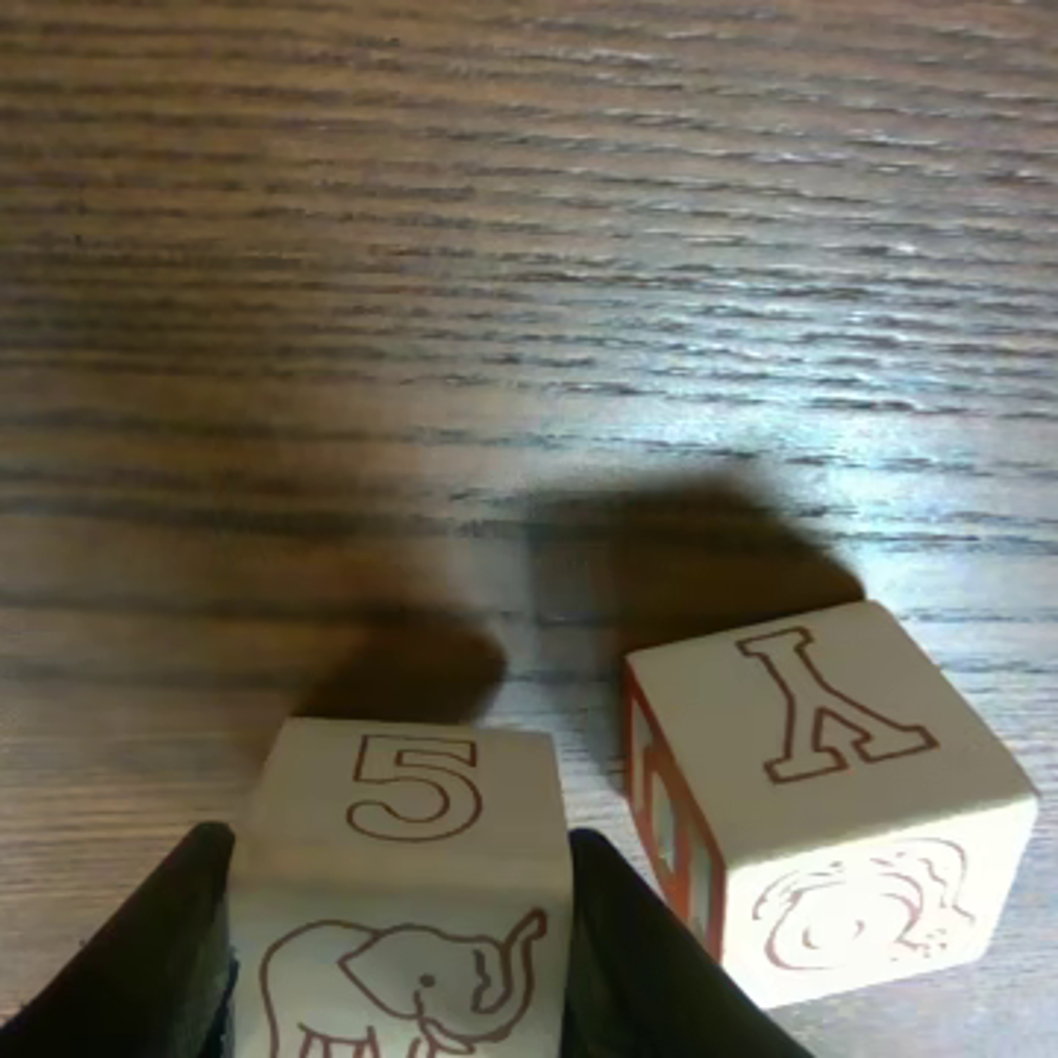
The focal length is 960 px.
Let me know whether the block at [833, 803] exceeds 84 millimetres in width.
Nope.
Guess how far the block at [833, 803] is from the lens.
About 0.088 metres.
